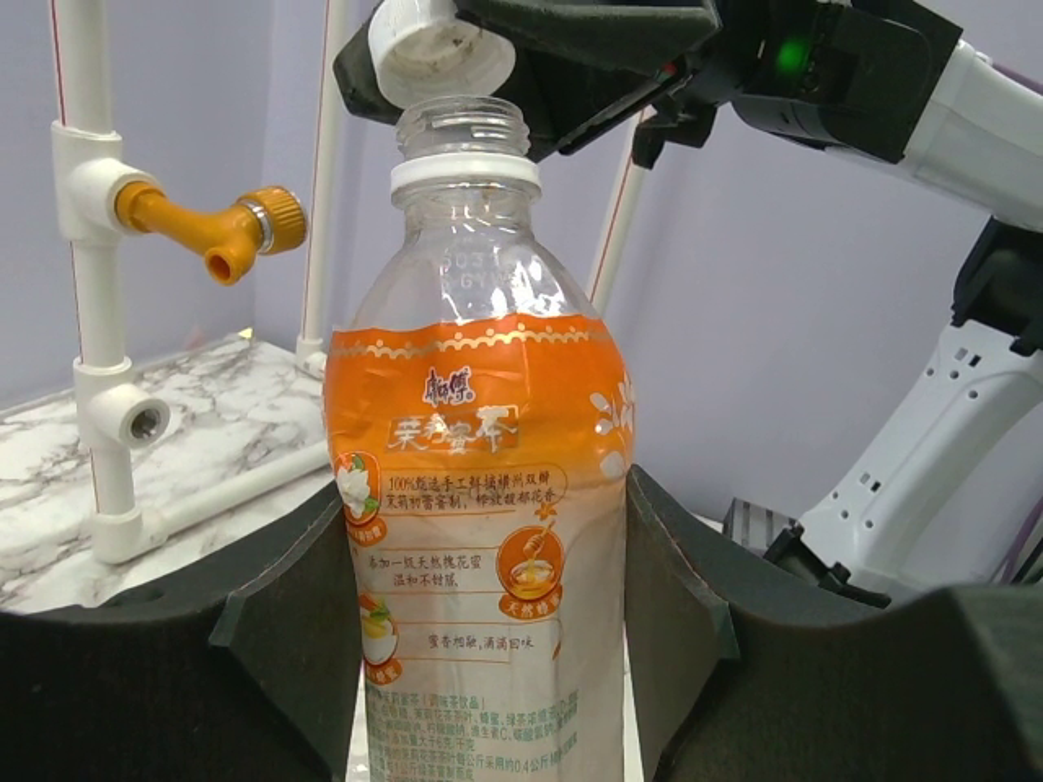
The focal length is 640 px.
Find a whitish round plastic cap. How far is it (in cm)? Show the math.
Position in the image: (429, 56)
Endpoints: (373, 57), (501, 37)
Size in pixels = sqrt((501 - 373)^2 + (57 - 37)^2) = 130 px
Real size: about 2.7 cm
Depth = focal length * real size / size in pixels = 640 * 2.7 / 130 = 13.3 cm
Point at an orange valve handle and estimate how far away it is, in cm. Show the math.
Position in the image: (266, 220)
Endpoints: (141, 231), (305, 237)
Size in pixels = sqrt((305 - 141)^2 + (237 - 231)^2) = 164 px
Real size: about 9.1 cm
Depth = focal length * real size / size in pixels = 640 * 9.1 / 164 = 35.5 cm
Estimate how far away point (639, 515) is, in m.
0.113
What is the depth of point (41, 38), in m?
0.576
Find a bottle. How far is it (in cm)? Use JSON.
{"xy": [479, 398], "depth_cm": 10.3}
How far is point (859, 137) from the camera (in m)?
0.276
